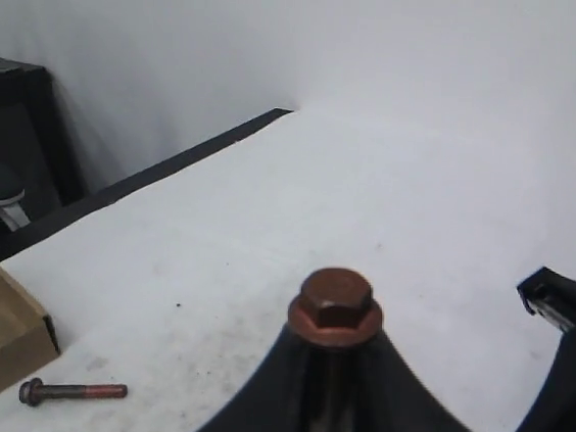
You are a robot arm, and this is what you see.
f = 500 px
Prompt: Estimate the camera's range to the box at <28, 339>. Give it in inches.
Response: 15.0 in

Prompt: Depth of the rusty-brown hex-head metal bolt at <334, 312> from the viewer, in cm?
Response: 10.1 cm

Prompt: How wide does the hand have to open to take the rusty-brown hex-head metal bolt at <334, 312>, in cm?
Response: 1.9 cm

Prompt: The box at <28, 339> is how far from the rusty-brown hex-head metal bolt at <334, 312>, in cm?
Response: 36.6 cm

